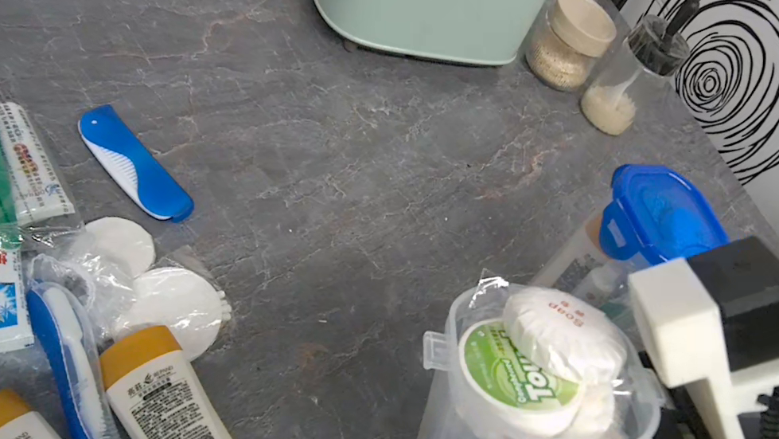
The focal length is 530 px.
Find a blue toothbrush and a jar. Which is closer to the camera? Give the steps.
Blue toothbrush: pixel (142, 178), depth: about 35.8 cm
Jar: pixel (572, 35), depth: about 58.6 cm
Compare the depths: 35.8 < 58.6
Closer: blue toothbrush
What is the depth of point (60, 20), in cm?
40.6
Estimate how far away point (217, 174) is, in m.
0.391
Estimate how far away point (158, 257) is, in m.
0.342
